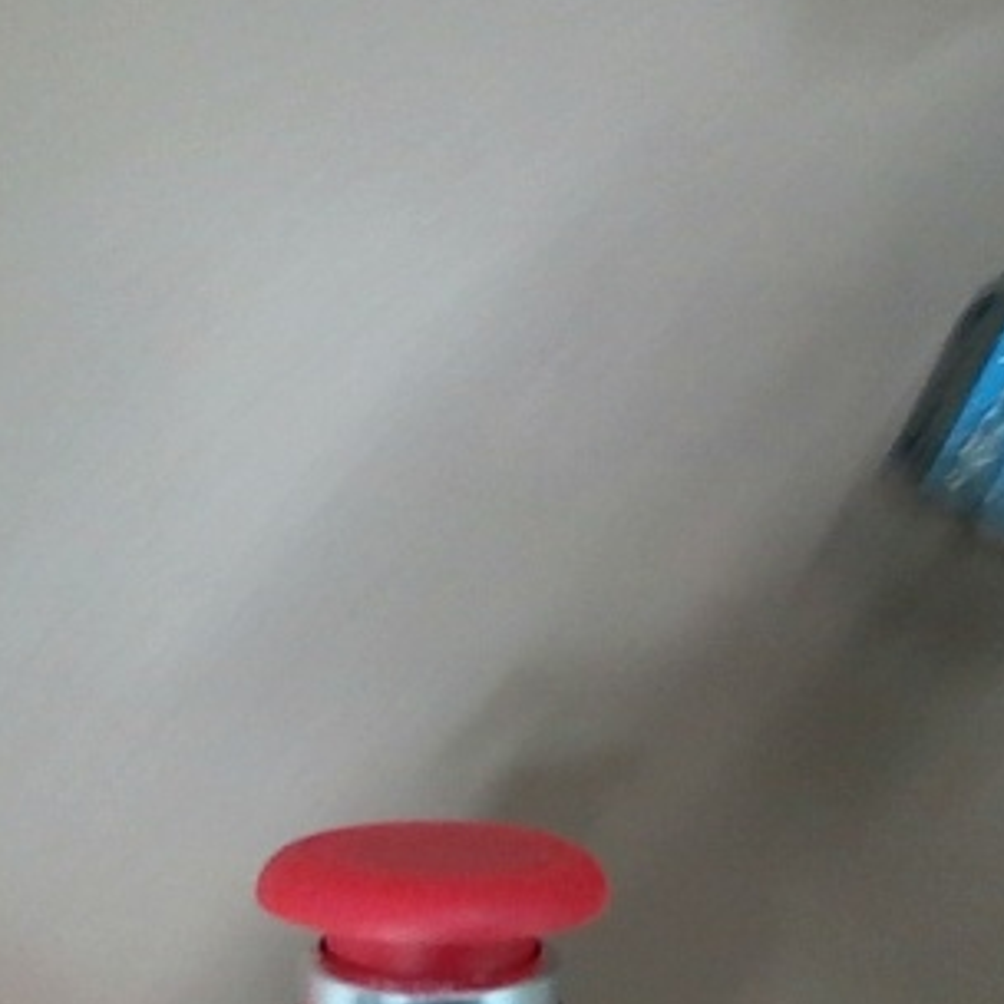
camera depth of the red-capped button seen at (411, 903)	13.0 cm
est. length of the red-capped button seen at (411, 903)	3.7 cm
